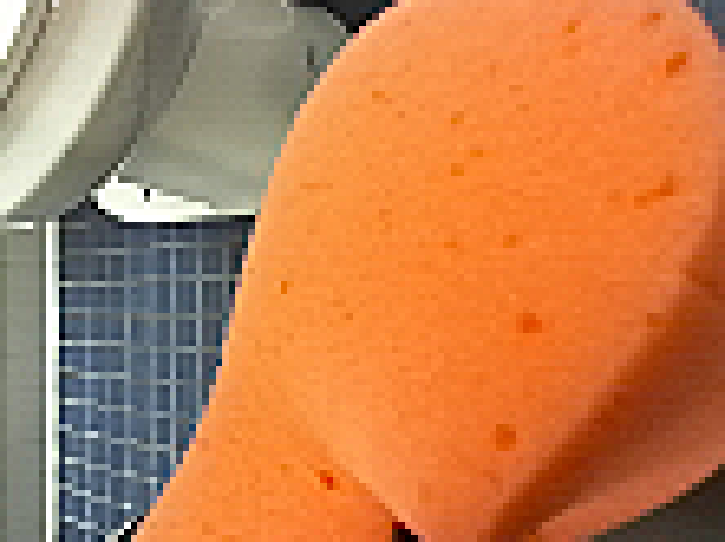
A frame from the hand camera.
Question: Where along the depth axis is the spot at (336, 22), counting from the camera, in centimeters? Round it. Don't use digits.
Answer: Sixty-nine centimetres

Question: How far from the camera would you say the spot at (35, 479) is, in centimeters? Round it. Don't use digits.
Answer: Ninety-five centimetres

Question: Figure out whether the spot at (146, 466) or the spot at (133, 42) is nearer the camera.
Answer: The spot at (133, 42)

